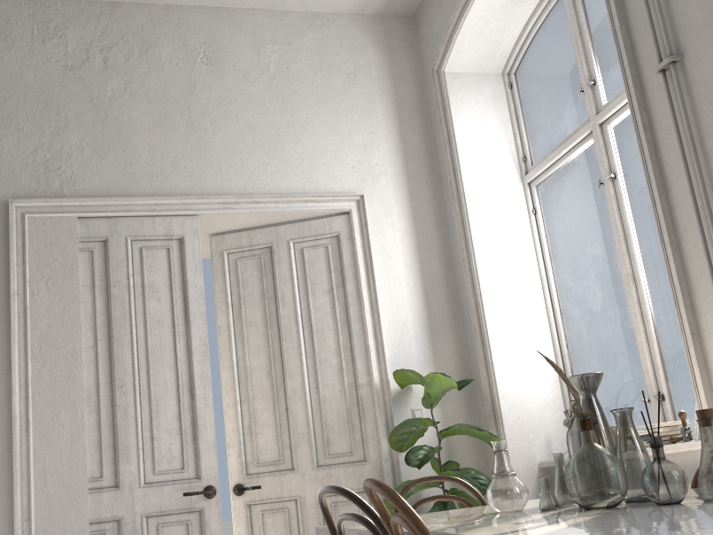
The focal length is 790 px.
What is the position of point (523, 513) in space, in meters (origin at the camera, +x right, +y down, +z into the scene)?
(0.48, 0.71, 2.26)

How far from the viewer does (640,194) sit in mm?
4511

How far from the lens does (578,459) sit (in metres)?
2.06

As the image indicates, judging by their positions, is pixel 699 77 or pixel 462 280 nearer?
pixel 699 77

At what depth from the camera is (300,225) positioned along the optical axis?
5.64m

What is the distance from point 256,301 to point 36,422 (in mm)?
1685

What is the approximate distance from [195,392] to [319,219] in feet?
5.05

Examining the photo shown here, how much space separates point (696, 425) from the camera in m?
3.78

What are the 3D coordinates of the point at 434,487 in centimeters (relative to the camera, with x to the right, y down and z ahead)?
(52, 146, 518)

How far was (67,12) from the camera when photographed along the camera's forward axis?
17.9 feet

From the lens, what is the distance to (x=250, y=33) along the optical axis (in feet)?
19.1

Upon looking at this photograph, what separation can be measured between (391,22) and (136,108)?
2.12 meters

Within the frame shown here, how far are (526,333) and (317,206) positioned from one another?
168 centimetres

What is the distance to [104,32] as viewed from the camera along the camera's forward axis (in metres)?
5.49

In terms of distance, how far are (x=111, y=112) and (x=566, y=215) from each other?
313cm

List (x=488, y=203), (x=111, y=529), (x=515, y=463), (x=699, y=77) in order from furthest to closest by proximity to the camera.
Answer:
(x=488, y=203) → (x=515, y=463) → (x=111, y=529) → (x=699, y=77)

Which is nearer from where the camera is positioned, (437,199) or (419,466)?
(419,466)

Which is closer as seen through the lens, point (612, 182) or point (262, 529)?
point (612, 182)

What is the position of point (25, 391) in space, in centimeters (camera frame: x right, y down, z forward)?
(-200, 75, 464)

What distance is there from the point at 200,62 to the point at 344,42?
112 cm

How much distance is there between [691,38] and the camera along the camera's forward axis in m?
3.39

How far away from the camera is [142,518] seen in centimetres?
463

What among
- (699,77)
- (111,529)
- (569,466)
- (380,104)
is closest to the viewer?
(569,466)
